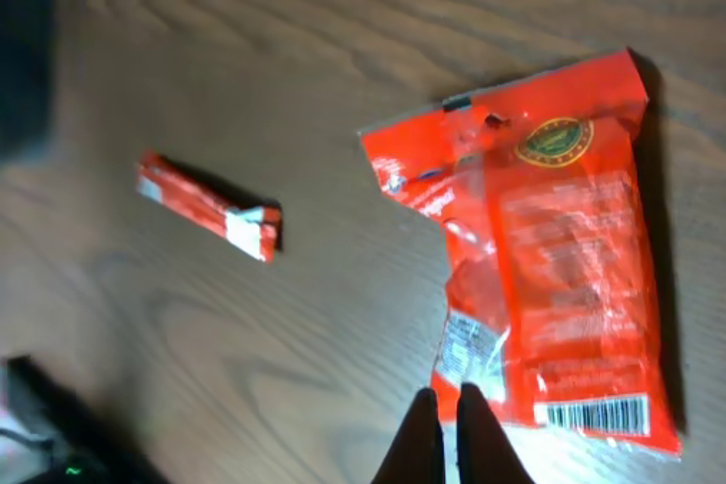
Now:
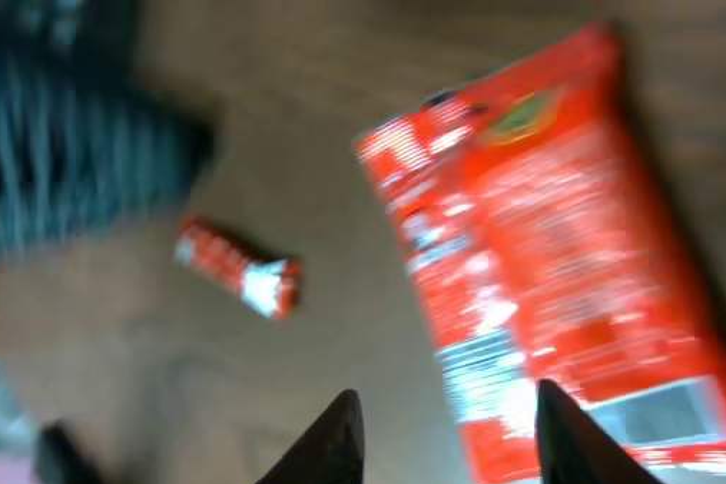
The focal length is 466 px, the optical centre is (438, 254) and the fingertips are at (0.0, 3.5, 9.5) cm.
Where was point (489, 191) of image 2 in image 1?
[509, 209]
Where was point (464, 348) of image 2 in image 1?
[466, 334]
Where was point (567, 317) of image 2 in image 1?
[558, 333]
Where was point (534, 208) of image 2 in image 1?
[551, 236]
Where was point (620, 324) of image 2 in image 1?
[596, 347]
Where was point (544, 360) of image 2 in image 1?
[529, 362]
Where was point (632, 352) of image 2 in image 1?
[598, 370]
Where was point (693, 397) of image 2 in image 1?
[631, 407]
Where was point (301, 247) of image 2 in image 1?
[278, 192]
